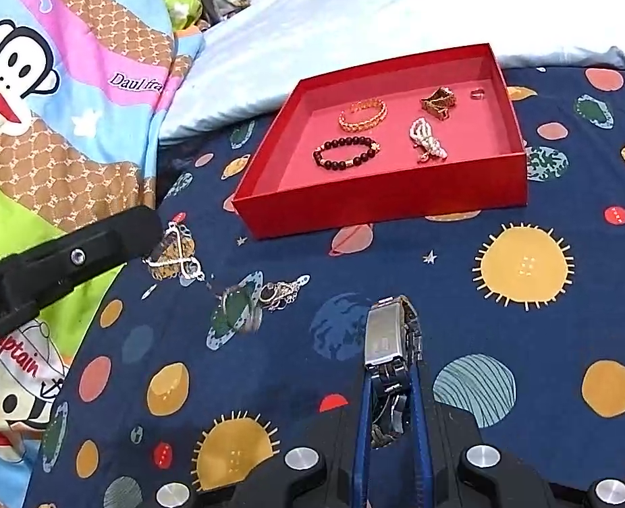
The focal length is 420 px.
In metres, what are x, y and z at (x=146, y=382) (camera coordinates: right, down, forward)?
(-0.144, 0.104, 0.324)

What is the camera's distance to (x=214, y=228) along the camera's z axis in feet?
1.423

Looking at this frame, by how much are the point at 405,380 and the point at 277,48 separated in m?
0.691

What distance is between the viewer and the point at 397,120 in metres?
0.440

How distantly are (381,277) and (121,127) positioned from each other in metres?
0.542

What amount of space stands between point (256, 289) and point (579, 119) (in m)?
0.345

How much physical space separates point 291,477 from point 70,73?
796 millimetres

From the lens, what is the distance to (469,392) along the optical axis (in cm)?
21.8

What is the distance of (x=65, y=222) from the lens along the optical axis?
51.0 cm

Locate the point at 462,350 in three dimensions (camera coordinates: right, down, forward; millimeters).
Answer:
(91, 59, 238)

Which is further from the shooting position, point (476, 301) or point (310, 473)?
point (476, 301)

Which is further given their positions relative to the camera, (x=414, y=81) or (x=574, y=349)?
(x=414, y=81)

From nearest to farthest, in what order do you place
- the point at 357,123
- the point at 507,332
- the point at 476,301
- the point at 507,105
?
the point at 507,332 < the point at 476,301 < the point at 507,105 < the point at 357,123

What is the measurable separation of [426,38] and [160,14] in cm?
63.1

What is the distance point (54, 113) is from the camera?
0.563 meters

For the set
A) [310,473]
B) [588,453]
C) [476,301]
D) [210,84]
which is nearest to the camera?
[310,473]

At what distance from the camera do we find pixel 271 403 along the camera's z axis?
0.877ft

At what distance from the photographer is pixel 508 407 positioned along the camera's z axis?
20.2 cm

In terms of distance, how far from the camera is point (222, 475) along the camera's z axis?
244 millimetres

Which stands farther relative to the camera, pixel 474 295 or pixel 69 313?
pixel 69 313

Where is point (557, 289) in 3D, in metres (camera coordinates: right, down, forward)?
(0.157, 0.022, 0.235)

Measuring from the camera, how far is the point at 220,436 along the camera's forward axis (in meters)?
0.265

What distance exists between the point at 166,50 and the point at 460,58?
0.612m
